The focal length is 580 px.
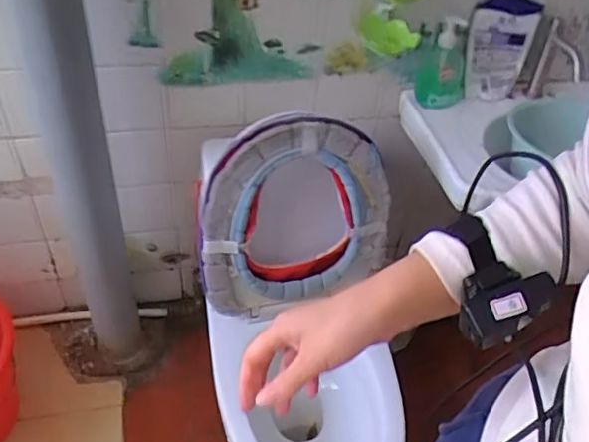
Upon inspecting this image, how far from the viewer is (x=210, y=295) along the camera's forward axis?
1090mm

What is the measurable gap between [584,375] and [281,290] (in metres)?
0.897

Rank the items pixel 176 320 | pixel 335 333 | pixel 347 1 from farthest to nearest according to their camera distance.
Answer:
pixel 176 320 → pixel 347 1 → pixel 335 333

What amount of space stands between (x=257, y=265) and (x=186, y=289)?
0.540 m

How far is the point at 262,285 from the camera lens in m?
1.120

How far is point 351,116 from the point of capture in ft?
4.262

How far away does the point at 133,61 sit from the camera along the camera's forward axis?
104.6 centimetres

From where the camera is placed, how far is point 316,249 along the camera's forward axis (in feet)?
3.659

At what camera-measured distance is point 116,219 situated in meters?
1.357

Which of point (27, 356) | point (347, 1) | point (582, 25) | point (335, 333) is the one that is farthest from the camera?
point (27, 356)

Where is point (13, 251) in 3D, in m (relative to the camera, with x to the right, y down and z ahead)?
(-0.633, 0.068, 1.297)

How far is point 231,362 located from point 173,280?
0.466 m

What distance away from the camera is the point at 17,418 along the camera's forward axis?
1.311 m

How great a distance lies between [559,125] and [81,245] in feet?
3.660

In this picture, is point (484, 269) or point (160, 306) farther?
point (160, 306)

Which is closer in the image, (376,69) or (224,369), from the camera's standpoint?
(224,369)

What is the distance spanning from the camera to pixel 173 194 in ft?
4.385

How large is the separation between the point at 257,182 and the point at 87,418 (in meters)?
0.775

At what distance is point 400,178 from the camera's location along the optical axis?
4.932 ft

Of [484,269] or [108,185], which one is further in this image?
[108,185]

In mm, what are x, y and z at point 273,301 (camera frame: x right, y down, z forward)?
(-43, 160, 1150)

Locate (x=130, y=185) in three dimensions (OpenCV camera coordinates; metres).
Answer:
(-0.366, -0.079, 1.289)

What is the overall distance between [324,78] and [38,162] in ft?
1.976
